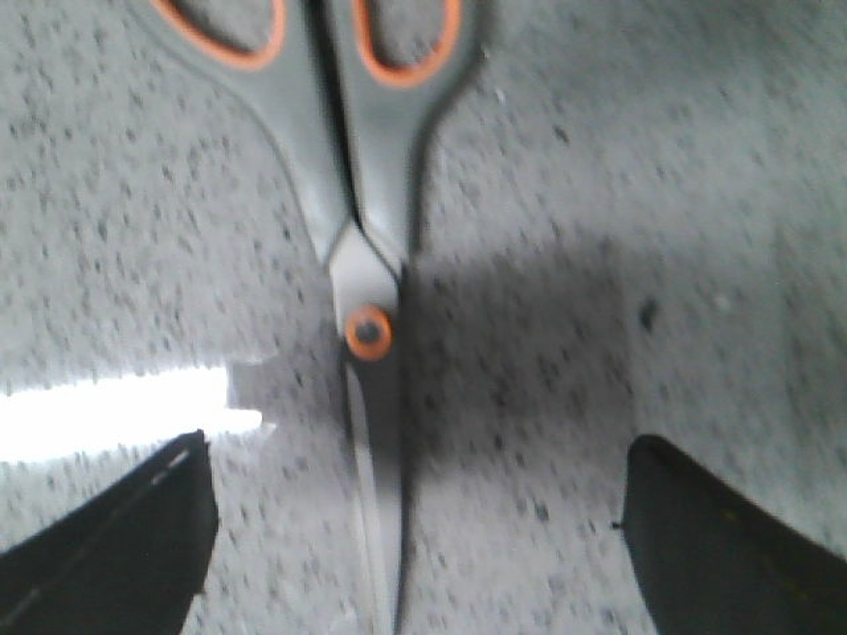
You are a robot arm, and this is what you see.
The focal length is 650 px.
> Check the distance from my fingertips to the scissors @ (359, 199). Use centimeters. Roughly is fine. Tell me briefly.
That's about 7 centimeters.
